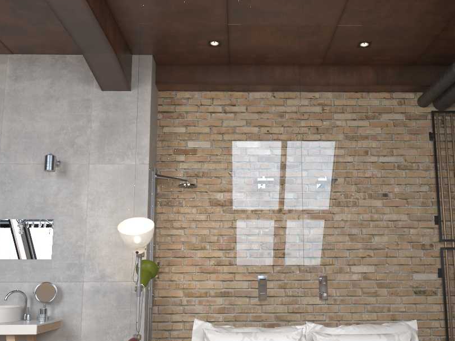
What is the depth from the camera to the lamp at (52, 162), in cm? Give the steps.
Opposite edges: (51, 153), (51, 171)
Physical span across the view ≈ 17.2 cm
Span in the image = 171 - 153 = 18 px
Focal length ≈ 500 px
Depth = focal length × physical span / span in the image = 500 × 17.2 / 18 = 477.8 cm
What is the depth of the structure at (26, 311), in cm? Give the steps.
Opposite edges: (6, 294), (30, 320)
Physical span across the view ≈ 31.5 cm
Span in the image = √((30 - 6)² + (320 - 294)²) = 35 px
Depth = focal length × physical span / span in the image = 500 × 31.5 / 35 = 450.0 cm
